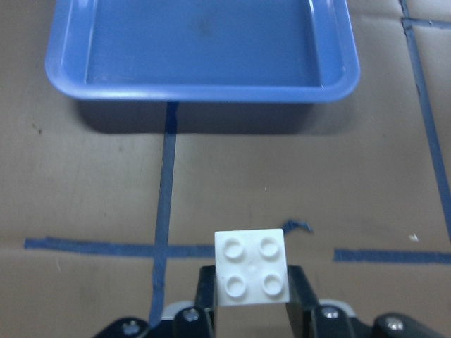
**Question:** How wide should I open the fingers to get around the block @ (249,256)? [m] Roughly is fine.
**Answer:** 0.03

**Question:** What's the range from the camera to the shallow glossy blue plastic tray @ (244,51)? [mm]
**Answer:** 322

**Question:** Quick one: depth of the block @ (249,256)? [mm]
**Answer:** 147

